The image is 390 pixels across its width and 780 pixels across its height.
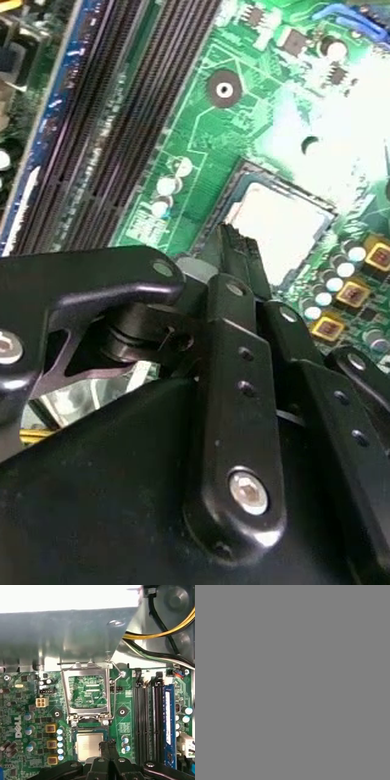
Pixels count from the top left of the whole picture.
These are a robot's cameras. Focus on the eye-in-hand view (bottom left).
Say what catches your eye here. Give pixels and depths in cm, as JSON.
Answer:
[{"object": "cpu", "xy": [89, 746], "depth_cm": 18.3}]

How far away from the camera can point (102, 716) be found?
0.187 metres

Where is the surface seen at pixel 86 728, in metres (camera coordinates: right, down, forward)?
(-0.012, 0.052, 0.187)

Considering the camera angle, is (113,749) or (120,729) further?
(120,729)

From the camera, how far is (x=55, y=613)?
0.159 feet

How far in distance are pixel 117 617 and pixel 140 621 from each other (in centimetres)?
16.0

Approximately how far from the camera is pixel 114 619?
2.19 inches

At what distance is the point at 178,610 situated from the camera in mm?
198

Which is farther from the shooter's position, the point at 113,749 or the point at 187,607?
the point at 187,607

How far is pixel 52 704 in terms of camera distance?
7.45 inches

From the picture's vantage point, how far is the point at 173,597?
0.649 feet

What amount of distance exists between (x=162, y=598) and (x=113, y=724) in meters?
0.162

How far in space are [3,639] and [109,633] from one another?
0.162ft

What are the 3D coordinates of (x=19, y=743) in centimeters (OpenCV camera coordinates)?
(-9.2, 7.2, 19.0)

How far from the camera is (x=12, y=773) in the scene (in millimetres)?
189

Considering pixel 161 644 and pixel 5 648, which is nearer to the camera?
pixel 5 648

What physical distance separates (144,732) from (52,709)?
0.108m

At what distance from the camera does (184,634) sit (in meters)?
0.196
